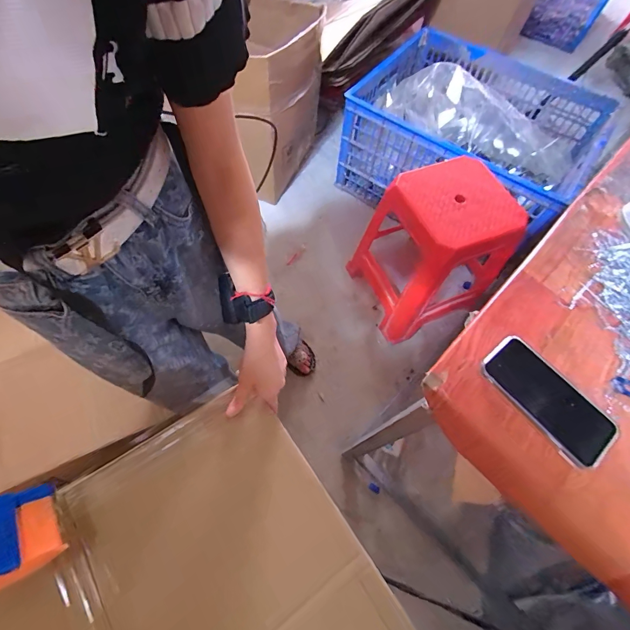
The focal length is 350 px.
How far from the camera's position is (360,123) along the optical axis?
1.325 metres

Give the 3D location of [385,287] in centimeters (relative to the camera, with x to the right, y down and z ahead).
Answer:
(24.1, -9.6, 122.4)

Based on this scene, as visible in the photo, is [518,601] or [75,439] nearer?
[75,439]

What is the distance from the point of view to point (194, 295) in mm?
493

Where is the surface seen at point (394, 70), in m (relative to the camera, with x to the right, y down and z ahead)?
(0.329, -1.024, 1.462)

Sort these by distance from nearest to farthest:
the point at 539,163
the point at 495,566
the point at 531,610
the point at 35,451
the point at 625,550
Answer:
the point at 625,550
the point at 35,451
the point at 531,610
the point at 495,566
the point at 539,163

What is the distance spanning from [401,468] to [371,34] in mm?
1817

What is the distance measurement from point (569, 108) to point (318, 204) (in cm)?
101.2

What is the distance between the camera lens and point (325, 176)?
1645mm

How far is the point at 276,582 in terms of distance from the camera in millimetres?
415

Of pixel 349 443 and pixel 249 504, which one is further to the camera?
pixel 349 443

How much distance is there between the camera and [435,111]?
1390 millimetres

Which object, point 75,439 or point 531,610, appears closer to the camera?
point 75,439

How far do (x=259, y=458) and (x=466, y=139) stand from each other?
4.656ft

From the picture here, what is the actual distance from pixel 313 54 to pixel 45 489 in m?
1.504

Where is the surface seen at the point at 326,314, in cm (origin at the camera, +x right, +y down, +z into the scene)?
(4.0, -0.5, 138.7)

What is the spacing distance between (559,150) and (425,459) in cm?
117.3

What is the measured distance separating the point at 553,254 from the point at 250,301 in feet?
1.589

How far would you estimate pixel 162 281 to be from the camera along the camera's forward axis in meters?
0.426

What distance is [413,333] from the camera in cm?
129.0

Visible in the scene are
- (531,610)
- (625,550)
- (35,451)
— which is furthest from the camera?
(531,610)

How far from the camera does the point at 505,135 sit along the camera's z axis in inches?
55.02

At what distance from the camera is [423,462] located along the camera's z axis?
3.220ft
